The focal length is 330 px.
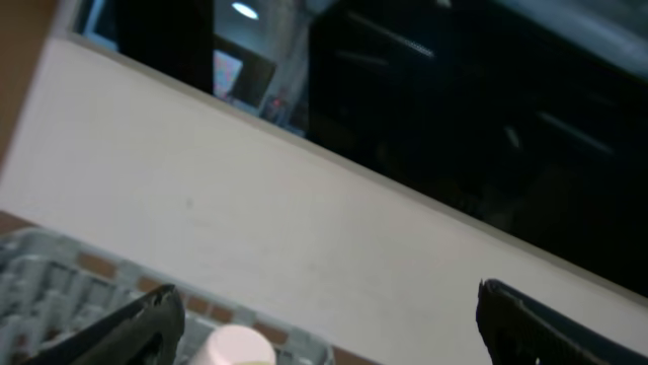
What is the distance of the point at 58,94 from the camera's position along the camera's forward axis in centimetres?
61.6

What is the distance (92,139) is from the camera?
630 millimetres

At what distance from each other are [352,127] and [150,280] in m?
0.445

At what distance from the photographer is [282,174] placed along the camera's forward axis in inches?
26.16

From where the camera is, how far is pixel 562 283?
733mm

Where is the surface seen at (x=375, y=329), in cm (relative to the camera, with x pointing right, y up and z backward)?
(10.6, -31.9, -71.9)

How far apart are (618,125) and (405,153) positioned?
0.463m

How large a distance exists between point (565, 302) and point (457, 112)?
19.86 inches

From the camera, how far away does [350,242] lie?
0.692m

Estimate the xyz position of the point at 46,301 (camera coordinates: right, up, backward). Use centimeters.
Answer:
(-39.6, -16.7, -45.9)

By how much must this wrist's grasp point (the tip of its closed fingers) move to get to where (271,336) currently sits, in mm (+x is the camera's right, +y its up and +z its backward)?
(-86, -208, -423)

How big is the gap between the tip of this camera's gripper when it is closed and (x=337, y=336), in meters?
0.689

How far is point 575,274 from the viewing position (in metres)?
0.734

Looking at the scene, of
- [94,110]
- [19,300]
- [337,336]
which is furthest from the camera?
[337,336]

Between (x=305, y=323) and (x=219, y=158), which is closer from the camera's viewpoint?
(x=219, y=158)

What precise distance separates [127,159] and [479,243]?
2.445 ft

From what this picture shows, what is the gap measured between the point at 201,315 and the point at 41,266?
0.243 meters

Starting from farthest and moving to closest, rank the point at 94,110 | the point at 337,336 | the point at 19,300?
the point at 337,336
the point at 94,110
the point at 19,300

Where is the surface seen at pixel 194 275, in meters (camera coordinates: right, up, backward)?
(-0.272, -0.189, -0.676)

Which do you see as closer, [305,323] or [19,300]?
[19,300]

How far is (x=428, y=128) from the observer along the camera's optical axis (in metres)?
0.670

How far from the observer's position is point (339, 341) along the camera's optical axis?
2.352ft

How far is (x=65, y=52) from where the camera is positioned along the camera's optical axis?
608mm

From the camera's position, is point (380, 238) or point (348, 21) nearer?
point (348, 21)

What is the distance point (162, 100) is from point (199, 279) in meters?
0.364

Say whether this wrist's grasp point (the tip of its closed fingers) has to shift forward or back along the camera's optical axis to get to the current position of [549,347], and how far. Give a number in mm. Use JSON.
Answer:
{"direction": "back", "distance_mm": 30}

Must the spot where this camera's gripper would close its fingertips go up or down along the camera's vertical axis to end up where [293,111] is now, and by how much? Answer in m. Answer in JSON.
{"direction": "up", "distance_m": 0.176}
